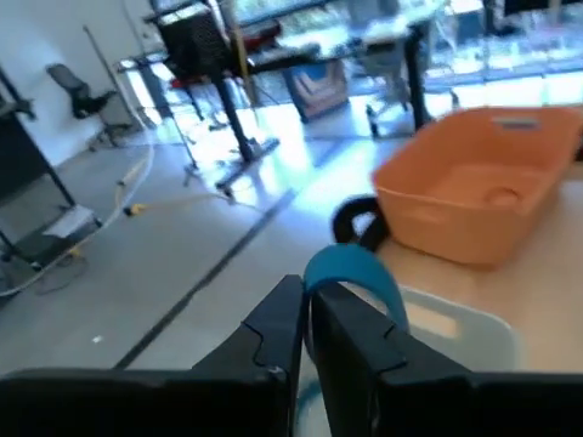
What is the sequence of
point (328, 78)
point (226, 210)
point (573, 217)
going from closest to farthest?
1. point (573, 217)
2. point (226, 210)
3. point (328, 78)

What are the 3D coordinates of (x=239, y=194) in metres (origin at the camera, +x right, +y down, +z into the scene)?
(-0.358, -0.162, 2.696)

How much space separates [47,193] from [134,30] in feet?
6.30

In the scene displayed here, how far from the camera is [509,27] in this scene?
84.6 centimetres

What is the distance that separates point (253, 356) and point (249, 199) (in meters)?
2.54

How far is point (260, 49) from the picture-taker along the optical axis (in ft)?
7.52

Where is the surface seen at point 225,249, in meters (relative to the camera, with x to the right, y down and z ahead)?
(-0.367, 0.171, 2.153)

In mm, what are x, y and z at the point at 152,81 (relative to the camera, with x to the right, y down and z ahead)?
(-1457, -1428, 4043)

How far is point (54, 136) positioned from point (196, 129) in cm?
148.2

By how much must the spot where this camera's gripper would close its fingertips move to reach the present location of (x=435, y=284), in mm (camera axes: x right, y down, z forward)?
(127, 41, 257)

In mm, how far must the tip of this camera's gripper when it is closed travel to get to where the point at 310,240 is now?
1894

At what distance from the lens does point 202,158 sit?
137.85 inches

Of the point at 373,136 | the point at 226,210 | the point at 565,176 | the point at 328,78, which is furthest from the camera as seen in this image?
the point at 328,78

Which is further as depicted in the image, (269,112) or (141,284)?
(269,112)

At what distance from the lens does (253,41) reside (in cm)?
226.7

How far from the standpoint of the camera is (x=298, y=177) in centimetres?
267.6

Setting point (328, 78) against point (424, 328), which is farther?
point (328, 78)

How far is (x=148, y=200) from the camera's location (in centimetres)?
305.5

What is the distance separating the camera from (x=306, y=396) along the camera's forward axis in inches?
11.75

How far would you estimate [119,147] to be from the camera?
177.87 inches

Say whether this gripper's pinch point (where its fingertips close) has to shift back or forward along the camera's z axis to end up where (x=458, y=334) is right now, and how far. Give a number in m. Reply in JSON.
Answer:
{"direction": "forward", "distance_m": 0.142}

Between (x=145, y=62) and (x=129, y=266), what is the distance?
85.70 inches

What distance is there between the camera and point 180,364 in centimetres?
151.8

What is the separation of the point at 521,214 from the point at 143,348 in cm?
165.6

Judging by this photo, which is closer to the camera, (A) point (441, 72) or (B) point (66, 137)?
(A) point (441, 72)

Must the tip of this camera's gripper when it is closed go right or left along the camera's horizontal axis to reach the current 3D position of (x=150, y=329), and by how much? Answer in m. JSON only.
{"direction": "left", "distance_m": 0.651}

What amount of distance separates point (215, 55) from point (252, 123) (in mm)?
1330
